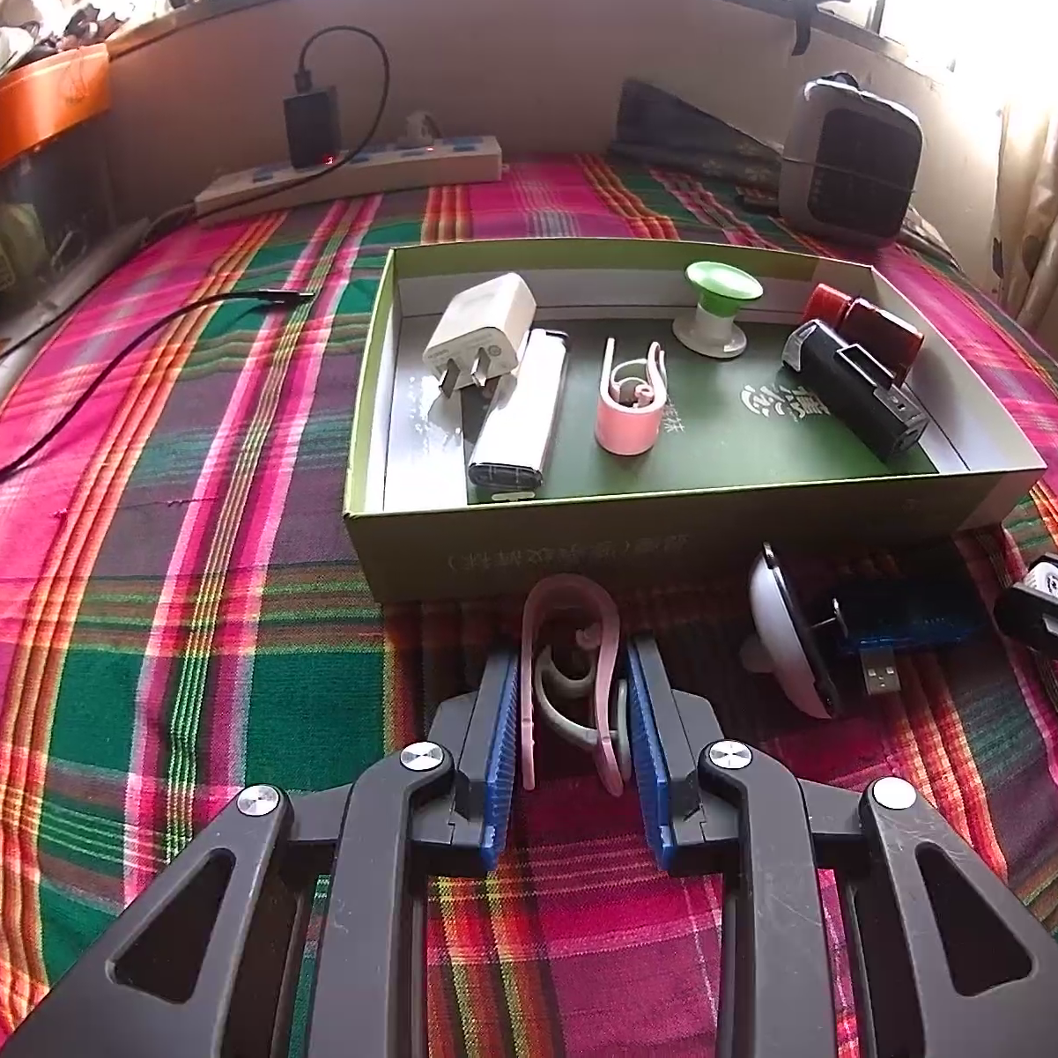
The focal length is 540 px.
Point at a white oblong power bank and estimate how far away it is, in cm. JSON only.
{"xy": [521, 416], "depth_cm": 17.1}
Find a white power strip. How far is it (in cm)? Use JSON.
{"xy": [358, 173], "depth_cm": 34.0}
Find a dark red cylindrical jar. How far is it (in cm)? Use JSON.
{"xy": [869, 328], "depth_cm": 20.8}
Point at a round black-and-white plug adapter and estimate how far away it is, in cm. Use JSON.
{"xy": [786, 645], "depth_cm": 10.9}
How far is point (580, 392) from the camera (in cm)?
19.8
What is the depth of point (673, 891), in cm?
9.8
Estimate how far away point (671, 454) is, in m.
0.181
